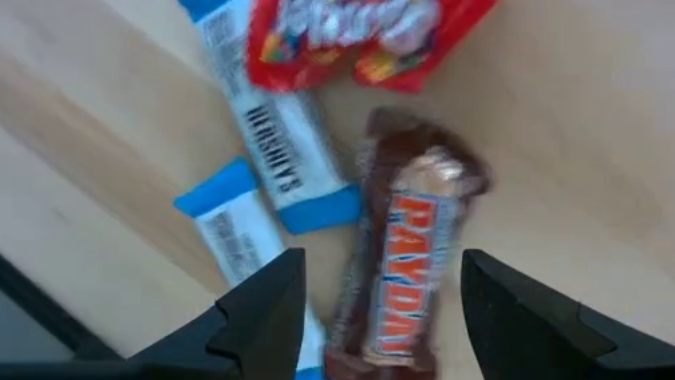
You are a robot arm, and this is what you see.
Operator: How much distance separates the camera from the spot at pixel (560,297) (centimetres)? No need to be exact. Say it as you would aloud.
Robot: Eight centimetres
Operator: From this vantage point, how far off is the spot at pixel (257,190) (centimetres)? No need to be exact. Say it as you would aloud.
Robot: Sixteen centimetres
Operator: How far from the camera would you say the spot at pixel (218,315) is (centimetres)? No need to be exact. Say it as you would aloud.
Robot: Seven centimetres
Operator: Are the camera and the spot at pixel (398,254) separated by more than 20 centimetres? True or false?
Robot: False
Operator: Figure out whether the spot at pixel (235,82) or the spot at pixel (182,97) is nearer the camera.
Robot: The spot at pixel (235,82)
Operator: How far is the spot at pixel (445,146) from where the picture was taken (centimetres)? No need to be exact. Say it as you would aloud.
Robot: Thirteen centimetres
